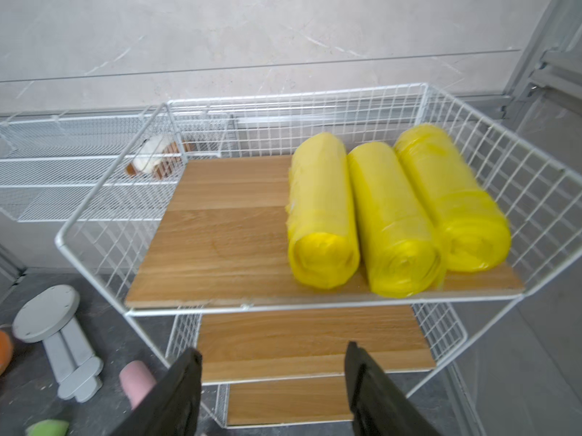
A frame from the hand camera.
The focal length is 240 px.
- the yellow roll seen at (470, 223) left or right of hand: Right.
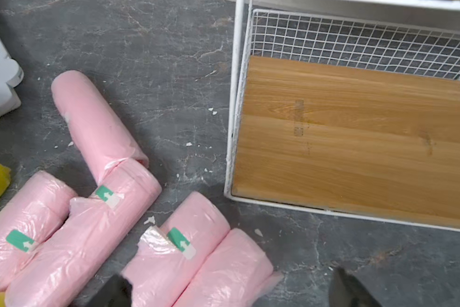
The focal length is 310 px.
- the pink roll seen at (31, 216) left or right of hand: Left.
